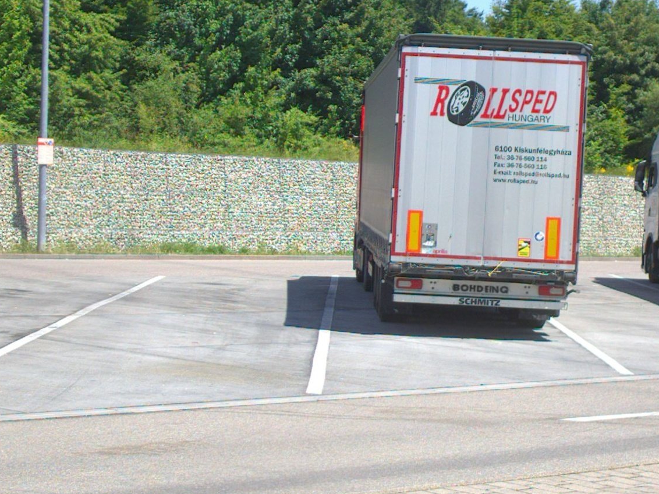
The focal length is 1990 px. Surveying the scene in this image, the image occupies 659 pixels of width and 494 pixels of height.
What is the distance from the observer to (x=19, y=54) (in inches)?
2025

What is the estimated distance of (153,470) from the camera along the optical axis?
1256 centimetres

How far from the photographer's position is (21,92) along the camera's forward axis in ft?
169

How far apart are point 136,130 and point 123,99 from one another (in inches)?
56.5

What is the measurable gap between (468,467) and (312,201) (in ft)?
138

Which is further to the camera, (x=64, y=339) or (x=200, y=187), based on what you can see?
(x=200, y=187)

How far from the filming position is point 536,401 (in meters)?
18.6

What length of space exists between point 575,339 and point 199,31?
3107 centimetres

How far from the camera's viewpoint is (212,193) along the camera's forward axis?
5236 centimetres

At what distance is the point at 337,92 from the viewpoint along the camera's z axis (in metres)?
58.9

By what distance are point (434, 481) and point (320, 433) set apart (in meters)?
3.10

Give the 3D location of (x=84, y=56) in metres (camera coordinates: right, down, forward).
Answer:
(-6.51, -5.03, 53.11)

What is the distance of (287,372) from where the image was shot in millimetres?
21091

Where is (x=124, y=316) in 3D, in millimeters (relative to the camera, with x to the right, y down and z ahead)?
(-2861, 968, 27932)

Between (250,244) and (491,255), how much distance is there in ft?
87.4

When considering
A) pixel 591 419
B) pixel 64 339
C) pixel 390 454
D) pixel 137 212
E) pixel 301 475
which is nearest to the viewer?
pixel 301 475

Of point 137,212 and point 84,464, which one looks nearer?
point 84,464

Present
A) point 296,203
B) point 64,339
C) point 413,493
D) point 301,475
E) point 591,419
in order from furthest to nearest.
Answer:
point 296,203 > point 64,339 > point 591,419 > point 301,475 > point 413,493

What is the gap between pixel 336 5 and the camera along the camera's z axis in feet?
197

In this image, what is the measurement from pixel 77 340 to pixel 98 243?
25.8 meters

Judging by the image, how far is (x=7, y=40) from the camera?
5066 cm

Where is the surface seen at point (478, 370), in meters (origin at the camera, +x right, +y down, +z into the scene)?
(1.66, 1.37, 22.24)

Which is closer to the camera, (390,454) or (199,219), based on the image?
(390,454)
